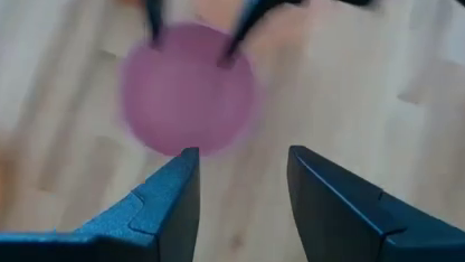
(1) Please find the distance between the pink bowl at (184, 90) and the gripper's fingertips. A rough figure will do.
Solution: Close to 34 centimeters.
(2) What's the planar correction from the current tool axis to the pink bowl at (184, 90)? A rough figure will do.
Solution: The gripper should go 3 centimeters left and 8 centimeters down.
